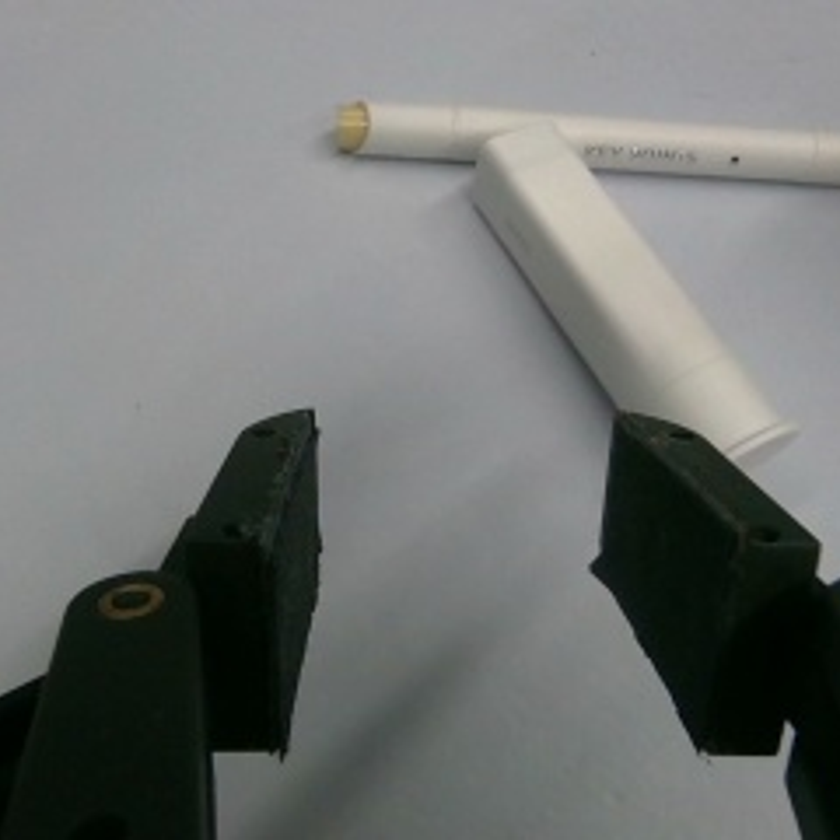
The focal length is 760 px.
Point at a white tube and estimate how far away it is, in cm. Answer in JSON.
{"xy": [649, 344], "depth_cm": 14.9}
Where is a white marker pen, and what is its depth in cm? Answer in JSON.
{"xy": [386, 131], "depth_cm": 18.5}
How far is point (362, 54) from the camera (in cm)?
21.0
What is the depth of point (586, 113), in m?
0.20
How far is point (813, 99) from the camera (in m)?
0.21
